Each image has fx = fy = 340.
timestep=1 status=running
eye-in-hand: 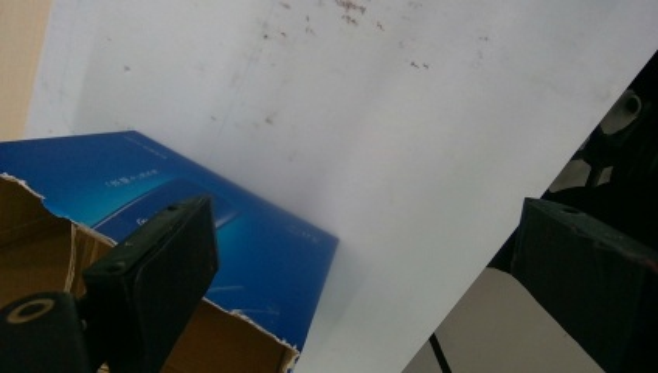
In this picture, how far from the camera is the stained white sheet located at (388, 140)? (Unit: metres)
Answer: 0.315 m
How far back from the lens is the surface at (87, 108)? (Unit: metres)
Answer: 0.353 m
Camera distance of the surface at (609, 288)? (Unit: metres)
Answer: 0.066 m
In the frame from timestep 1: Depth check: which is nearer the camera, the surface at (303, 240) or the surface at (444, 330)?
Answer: The surface at (303, 240)
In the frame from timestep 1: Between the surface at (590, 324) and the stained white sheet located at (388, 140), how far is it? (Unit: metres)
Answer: 0.254 m
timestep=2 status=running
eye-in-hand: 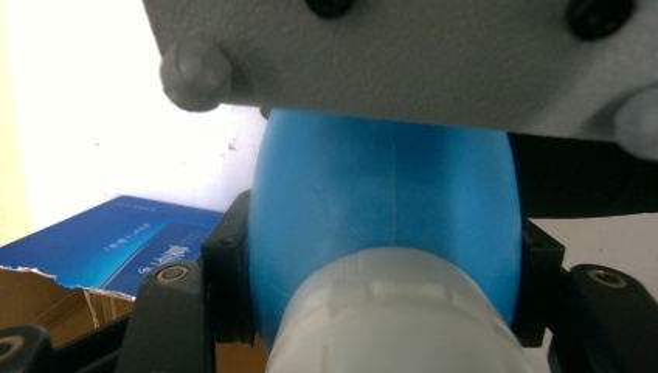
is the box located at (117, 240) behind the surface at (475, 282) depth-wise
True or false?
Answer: True
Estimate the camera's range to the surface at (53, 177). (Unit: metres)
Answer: 0.391 m
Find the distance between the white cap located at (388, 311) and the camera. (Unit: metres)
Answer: 0.051 m
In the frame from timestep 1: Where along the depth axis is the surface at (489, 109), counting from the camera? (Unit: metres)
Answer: 0.295 m
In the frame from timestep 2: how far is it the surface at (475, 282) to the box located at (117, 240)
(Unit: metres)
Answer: 0.314 m
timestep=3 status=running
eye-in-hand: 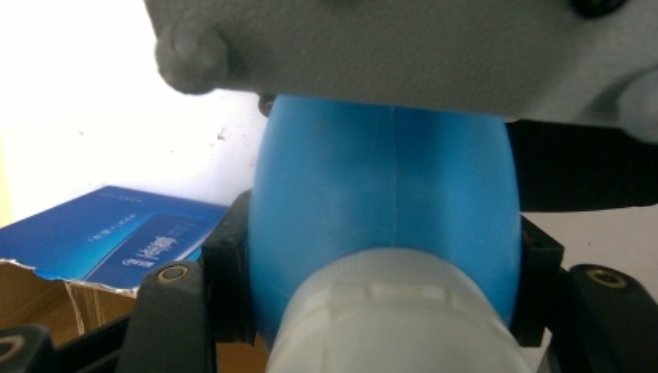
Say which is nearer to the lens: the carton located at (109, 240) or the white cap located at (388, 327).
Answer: The white cap
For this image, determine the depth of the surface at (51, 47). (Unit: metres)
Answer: 0.335 m
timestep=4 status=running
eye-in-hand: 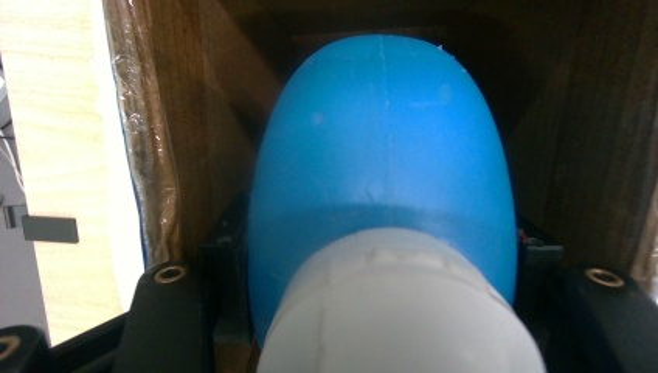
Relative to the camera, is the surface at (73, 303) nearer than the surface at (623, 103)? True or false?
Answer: False
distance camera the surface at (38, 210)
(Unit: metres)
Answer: 0.254 m
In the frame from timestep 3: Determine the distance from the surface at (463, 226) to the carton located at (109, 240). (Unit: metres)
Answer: 0.296 m
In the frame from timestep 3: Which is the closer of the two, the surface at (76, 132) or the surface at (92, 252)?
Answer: The surface at (92, 252)
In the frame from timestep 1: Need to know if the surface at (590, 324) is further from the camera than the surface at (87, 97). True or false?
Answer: False
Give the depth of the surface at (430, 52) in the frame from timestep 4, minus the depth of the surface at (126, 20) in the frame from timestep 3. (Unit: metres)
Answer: -0.257 m
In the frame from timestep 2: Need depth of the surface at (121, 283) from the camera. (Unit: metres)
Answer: 0.242 m
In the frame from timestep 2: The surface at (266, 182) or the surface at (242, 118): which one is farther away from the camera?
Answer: The surface at (242, 118)
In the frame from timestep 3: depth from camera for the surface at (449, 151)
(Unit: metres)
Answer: 0.069 m
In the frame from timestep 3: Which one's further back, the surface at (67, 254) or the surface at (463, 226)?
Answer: The surface at (67, 254)
